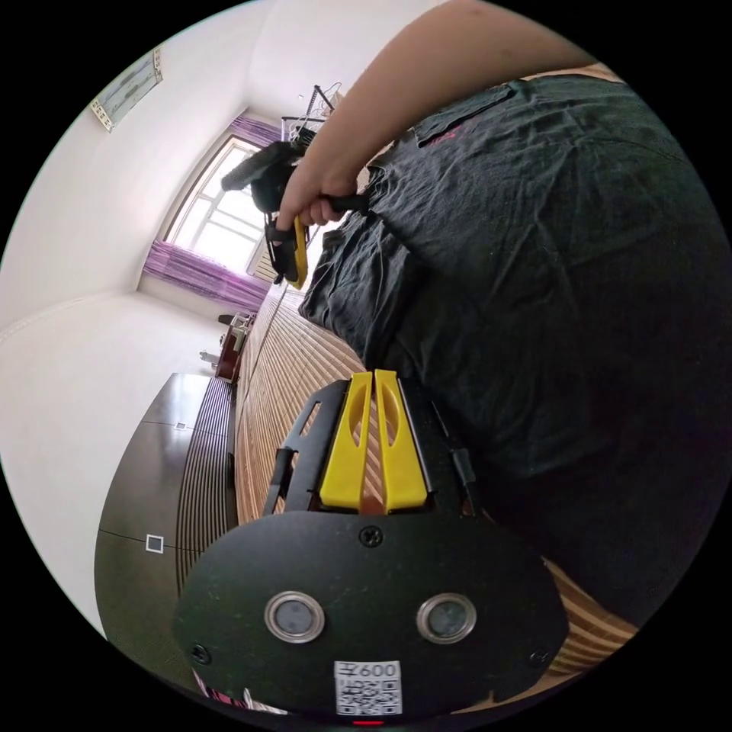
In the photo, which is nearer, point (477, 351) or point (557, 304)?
point (557, 304)

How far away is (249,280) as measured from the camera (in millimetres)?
4423

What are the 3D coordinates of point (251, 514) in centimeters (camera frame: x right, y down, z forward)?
(-36.0, 42.5, 50.8)

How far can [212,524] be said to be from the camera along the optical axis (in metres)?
0.812

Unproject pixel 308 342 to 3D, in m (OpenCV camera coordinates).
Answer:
(-0.138, -0.070, 0.467)

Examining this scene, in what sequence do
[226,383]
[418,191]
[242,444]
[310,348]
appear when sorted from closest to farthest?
[418,191] → [310,348] → [242,444] → [226,383]

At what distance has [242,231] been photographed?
12.957ft

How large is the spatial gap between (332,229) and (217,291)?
5.103 metres

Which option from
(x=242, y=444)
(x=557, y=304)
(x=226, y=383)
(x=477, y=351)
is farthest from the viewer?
(x=226, y=383)

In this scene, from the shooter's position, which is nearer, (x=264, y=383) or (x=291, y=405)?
(x=291, y=405)

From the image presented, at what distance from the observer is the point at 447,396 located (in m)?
0.179

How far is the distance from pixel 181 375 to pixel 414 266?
2810mm

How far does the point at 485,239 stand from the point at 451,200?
11.0 centimetres

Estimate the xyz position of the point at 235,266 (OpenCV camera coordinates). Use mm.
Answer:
(-3254, -2585, 4215)

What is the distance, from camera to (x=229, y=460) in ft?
4.268

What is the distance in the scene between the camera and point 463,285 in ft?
0.608

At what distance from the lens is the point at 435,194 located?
0.250 metres

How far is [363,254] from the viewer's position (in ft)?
1.173

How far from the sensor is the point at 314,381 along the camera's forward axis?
38.7cm

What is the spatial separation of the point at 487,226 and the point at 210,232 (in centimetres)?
614.4

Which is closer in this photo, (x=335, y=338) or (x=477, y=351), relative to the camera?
(x=477, y=351)

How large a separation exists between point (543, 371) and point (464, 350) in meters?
0.069

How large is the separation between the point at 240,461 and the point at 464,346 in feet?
3.226
